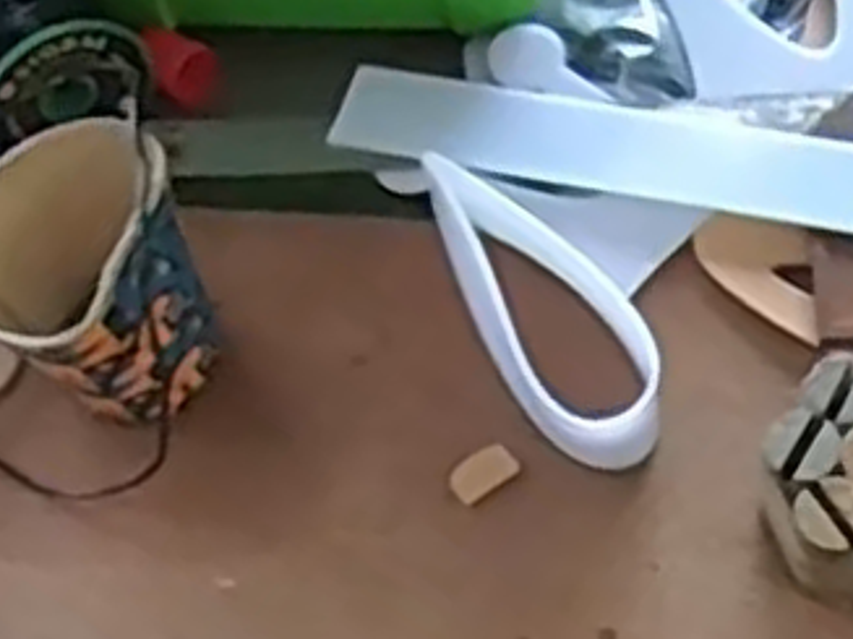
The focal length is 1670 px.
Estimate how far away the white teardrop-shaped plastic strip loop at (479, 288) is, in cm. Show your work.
Edge pixels: (427, 154), (647, 461)
True size ~ 13.8 cm
Size in pixels = sqrt((647 - 427)**2 + (461 - 154)**2) = 378 px
Depth = focal length * true size / size in pixels = 1670 * 13.8 / 378 = 61.0 cm
